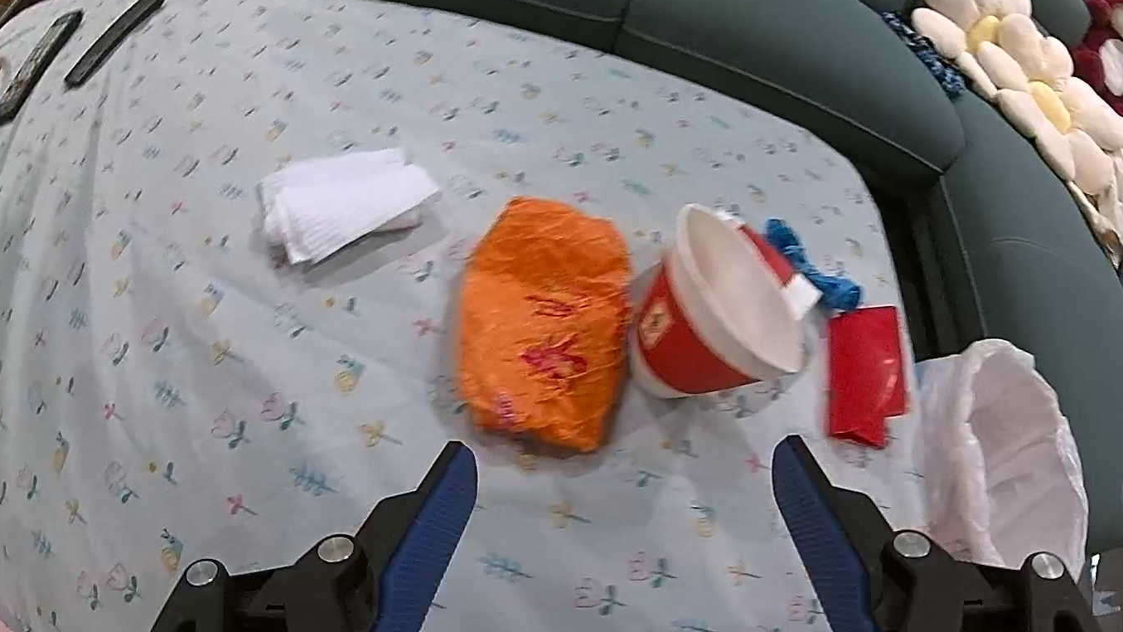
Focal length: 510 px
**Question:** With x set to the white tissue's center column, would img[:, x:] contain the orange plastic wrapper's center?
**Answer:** yes

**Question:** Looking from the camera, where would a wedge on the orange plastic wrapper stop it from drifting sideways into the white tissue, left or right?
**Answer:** left

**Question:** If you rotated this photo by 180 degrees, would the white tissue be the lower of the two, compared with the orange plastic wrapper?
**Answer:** yes

